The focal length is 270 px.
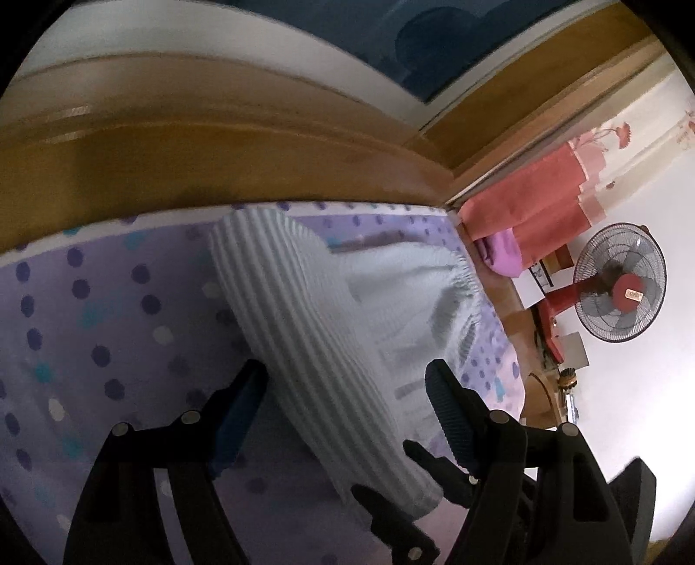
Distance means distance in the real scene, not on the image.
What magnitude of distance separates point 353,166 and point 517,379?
0.450 m

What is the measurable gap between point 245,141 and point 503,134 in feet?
1.220

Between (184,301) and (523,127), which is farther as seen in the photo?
(523,127)

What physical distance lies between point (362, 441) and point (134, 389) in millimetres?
118

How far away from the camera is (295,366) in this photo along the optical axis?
115 mm

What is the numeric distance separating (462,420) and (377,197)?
0.285 meters

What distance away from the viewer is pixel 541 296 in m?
0.751

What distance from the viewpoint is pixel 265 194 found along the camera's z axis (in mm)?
196

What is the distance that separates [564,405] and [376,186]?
105.5 cm

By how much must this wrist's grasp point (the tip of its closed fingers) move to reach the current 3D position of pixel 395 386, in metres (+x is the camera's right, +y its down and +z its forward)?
(0.038, 0.038, 0.067)

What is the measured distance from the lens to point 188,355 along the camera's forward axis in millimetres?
126

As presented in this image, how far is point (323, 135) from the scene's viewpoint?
6.78 inches

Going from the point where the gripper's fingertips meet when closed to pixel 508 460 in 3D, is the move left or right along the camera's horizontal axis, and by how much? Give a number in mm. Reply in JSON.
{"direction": "right", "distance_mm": 42}

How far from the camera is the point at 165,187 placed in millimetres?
127

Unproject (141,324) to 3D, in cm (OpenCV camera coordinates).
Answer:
(-11.3, 1.7, 11.4)

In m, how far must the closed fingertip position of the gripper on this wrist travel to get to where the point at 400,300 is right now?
0.132

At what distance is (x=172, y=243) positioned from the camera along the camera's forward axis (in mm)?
141

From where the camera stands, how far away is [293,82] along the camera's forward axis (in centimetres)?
19.1

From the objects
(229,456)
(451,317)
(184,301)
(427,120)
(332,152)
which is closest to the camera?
(229,456)

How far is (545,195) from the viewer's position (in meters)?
0.432

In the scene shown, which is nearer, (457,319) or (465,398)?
(465,398)

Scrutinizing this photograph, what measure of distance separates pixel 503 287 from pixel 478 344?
0.361m

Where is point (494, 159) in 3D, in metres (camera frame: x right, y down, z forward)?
(0.251, -0.227, 0.363)

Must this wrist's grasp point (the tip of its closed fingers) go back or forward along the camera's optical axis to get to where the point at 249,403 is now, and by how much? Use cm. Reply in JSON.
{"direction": "back", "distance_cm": 4.4}

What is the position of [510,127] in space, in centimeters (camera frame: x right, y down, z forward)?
(24.5, -25.0, 29.0)

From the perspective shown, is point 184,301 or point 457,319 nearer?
point 184,301

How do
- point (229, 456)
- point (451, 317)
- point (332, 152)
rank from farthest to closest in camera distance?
point (451, 317) → point (332, 152) → point (229, 456)
